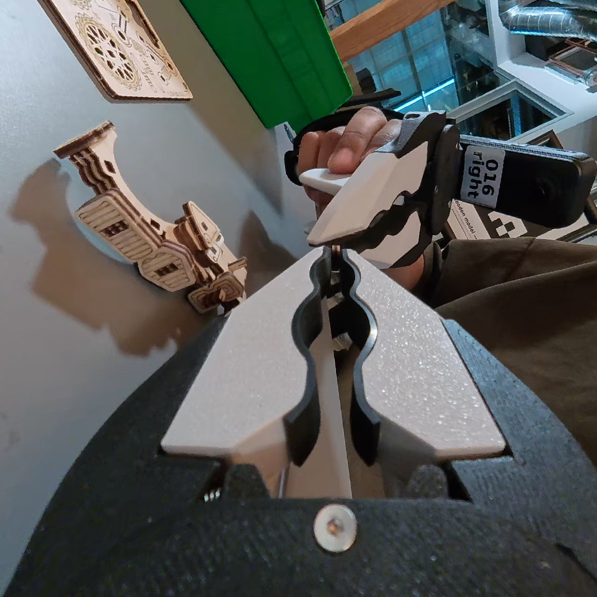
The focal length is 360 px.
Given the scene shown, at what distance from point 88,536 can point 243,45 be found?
381mm

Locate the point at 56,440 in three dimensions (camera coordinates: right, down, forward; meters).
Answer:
(-0.059, 0.035, 0.100)

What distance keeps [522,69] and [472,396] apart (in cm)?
461.5

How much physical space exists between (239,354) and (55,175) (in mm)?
96

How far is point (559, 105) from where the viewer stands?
270.5 cm

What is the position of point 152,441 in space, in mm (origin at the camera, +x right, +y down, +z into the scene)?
(-25, 26, 70)

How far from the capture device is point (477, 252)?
43.9cm

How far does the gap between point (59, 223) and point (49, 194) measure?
0.010 metres

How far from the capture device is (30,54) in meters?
0.139

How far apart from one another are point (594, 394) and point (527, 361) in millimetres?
58

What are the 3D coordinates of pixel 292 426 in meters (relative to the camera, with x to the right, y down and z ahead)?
(0.000, 0.024, 0.070)

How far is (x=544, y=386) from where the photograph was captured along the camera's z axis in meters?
0.294

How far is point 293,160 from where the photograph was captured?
0.889 ft

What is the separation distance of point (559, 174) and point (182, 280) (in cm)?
21.3

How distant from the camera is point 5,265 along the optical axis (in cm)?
10.5

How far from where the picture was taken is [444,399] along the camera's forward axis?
0.233 feet

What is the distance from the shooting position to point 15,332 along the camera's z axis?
101mm

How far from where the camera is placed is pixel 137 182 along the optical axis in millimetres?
166
